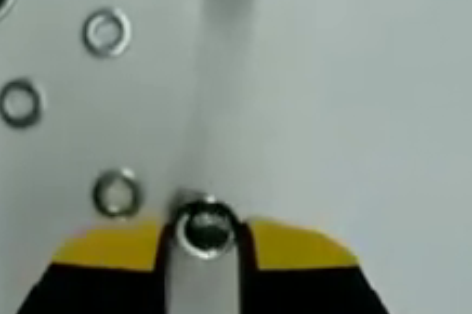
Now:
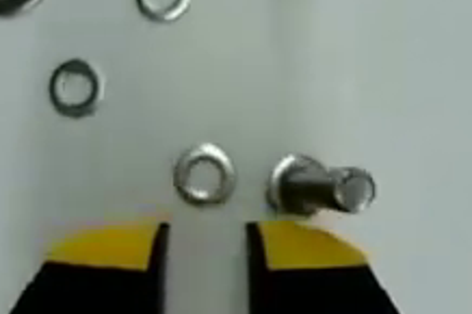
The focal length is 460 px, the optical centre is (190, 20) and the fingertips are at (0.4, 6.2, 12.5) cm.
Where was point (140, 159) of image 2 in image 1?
[68, 174]
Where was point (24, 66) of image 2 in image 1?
out of view
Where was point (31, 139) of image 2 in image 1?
out of view
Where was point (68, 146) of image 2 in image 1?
[10, 154]
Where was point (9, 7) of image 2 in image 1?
out of view
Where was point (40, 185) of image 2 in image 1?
out of view
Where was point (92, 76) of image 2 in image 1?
[35, 95]
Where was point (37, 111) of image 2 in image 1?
out of view
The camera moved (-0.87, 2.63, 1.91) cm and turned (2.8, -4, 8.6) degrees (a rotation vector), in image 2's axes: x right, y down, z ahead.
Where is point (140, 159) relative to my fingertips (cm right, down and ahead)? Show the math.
Same point in image 1: (68, 174)
Lens distortion: too large to triangulate
Depth ≈ 14.0 cm
Right of the camera ≈ -1.6 cm
Down from the camera ≈ 4.4 cm
From the fingertips = (right, down, depth) - fingertips = (-1.6, 4.4, 14.0) - (0.4, 6.2, 12.5) = (-2.0, -1.8, 1.5) cm
Between the fingers? maybe
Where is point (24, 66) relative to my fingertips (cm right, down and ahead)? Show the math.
Same point in image 1: out of view, so can't triangulate
Depth ≈ 15.2 cm
Right of the camera ≈ -5.8 cm
Down from the camera ≈ 1.6 cm
From the fingertips = (right, down, depth) - fingertips = (-5.8, 1.6, 15.2) - (0.4, 6.2, 12.5) = (-6.2, -4.6, 2.7) cm
Between the fingers? no
